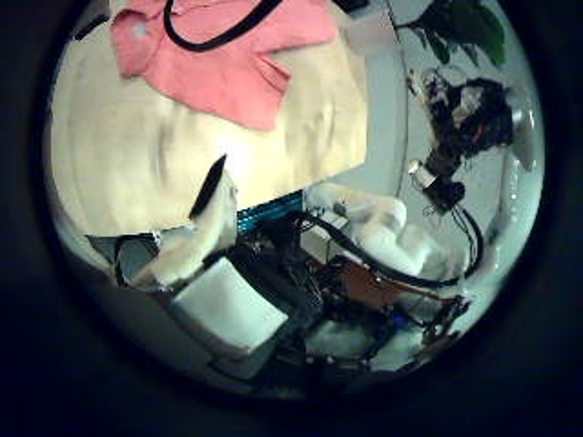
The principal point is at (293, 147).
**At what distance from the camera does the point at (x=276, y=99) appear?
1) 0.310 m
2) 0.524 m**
1)

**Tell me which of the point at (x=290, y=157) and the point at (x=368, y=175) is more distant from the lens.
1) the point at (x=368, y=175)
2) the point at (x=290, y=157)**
1)

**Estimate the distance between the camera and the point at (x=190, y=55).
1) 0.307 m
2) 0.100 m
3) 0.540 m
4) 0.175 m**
4)

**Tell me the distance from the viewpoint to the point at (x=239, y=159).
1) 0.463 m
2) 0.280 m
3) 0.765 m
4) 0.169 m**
2)

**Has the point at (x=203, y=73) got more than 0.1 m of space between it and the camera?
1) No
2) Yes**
2)

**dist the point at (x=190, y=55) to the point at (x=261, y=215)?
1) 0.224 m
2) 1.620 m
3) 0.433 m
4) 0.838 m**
3)

